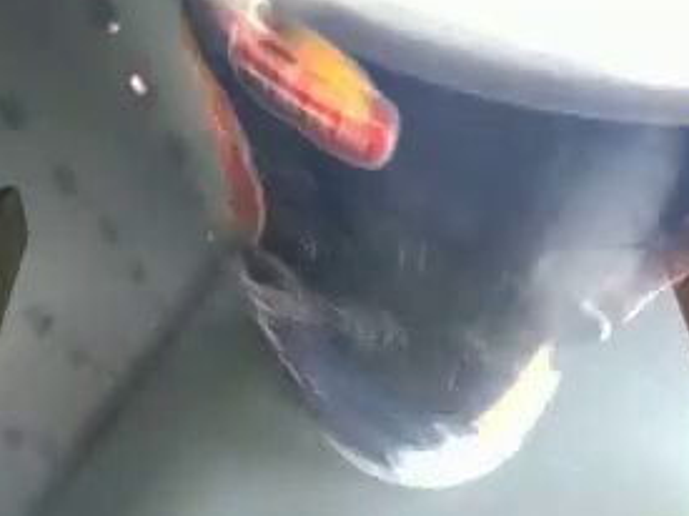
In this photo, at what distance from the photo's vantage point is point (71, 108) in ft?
0.46

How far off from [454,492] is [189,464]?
73mm

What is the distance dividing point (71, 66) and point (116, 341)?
0.294 feet

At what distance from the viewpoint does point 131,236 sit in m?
0.18

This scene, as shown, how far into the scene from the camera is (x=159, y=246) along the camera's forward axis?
7.77 inches

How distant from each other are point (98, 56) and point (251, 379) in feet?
0.39

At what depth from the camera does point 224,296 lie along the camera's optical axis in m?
0.24

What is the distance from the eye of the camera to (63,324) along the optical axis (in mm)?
176

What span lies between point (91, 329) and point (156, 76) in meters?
0.07

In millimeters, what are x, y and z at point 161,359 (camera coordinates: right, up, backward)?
(-53, -29, -233)

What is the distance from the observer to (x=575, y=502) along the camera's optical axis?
0.23 metres

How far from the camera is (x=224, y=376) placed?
233mm

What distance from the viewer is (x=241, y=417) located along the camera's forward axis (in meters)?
0.23

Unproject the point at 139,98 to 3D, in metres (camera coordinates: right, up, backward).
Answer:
(-0.040, 0.031, -0.155)

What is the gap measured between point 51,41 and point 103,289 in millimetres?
73

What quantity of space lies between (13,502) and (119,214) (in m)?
0.09

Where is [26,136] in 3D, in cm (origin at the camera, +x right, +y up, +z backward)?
(-5.3, 2.0, -13.2)

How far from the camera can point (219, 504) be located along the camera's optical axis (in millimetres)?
221
